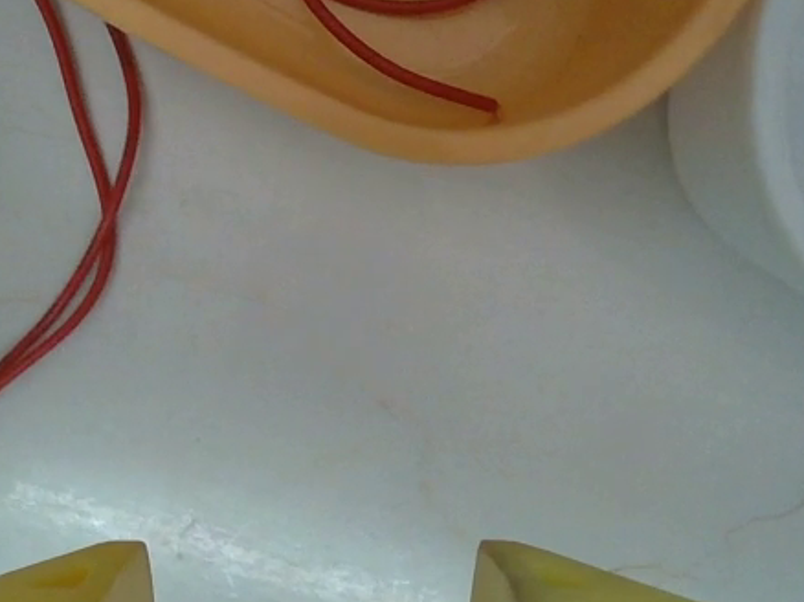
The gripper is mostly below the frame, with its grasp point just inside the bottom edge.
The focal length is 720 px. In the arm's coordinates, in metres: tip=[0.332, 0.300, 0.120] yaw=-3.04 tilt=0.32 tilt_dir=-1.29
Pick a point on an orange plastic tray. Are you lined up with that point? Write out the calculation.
Orange plastic tray: at (614, 10)
Where the gripper would land: (334, 388)
Error right in the picture ≈ 0.060 m
Error up in the picture ≈ 0.090 m
Picture right, in the arm's axes = (cos(yaw), sin(yaw)) = (cos(-3.04), sin(-3.04)) = (-0.995, -0.101)
Picture up, in the arm's axes = (-sin(yaw), cos(yaw)) = (0.101, -0.995)
Move = error right × picture right + error up × picture up = 0.060 × (-0.995, -0.101) + 0.090 × (0.101, -0.995) = (-0.051, -0.096) m
Goal = tip + move = (0.332, 0.300) + (-0.051, -0.096) = (0.281, 0.204) m
Distance to move = √((-0.051)² + (-0.096)²) = 0.109 m
Lined up (within 0.02 m)? 0.109 ≥ 0.02, so no
